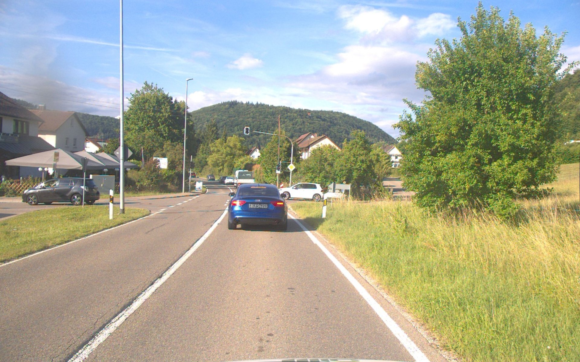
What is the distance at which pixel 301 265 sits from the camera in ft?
29.1

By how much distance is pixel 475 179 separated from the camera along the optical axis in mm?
13294

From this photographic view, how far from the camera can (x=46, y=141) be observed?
210 ft

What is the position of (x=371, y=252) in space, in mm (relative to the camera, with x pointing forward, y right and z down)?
(9641, 1509, 1395)

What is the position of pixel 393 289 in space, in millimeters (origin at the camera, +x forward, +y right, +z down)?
(6922, 1406, 1506)

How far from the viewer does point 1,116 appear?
48571 mm

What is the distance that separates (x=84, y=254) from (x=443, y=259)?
692 centimetres

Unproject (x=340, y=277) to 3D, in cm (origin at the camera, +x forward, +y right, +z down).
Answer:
(777, 74, 151)

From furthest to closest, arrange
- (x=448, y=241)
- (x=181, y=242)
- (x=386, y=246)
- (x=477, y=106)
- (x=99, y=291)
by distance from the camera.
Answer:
(x=477, y=106) > (x=181, y=242) > (x=448, y=241) > (x=386, y=246) > (x=99, y=291)

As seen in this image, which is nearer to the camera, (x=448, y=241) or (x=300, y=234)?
(x=448, y=241)

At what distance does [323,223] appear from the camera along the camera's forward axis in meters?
15.9

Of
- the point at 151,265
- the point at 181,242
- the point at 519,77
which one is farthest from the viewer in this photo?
the point at 519,77

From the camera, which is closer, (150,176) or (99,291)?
(99,291)

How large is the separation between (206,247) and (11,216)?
1748cm

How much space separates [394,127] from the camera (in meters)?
15.9

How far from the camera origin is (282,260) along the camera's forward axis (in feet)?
30.6

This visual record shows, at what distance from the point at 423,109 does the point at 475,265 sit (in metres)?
7.61

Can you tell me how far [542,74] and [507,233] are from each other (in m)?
4.97

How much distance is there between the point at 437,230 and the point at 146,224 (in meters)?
9.59

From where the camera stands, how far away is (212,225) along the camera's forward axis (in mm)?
15739

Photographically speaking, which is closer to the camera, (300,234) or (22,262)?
(22,262)

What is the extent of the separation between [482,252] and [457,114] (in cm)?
572

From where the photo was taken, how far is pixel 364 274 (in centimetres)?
801
